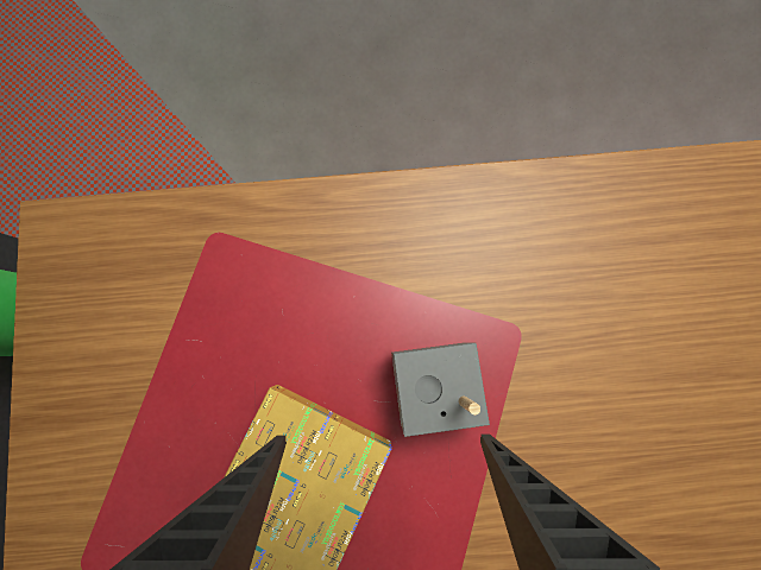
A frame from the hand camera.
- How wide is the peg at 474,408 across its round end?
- 0.8 centimetres
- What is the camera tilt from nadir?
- 8 deg
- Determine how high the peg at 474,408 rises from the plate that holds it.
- 3.6 centimetres
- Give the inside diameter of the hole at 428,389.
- 2.2 centimetres
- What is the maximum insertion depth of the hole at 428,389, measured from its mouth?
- 0.5 centimetres
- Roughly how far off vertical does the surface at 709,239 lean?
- 90 deg
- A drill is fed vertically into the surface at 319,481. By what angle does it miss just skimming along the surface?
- 90 deg
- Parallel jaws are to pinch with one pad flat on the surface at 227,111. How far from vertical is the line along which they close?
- 90 deg
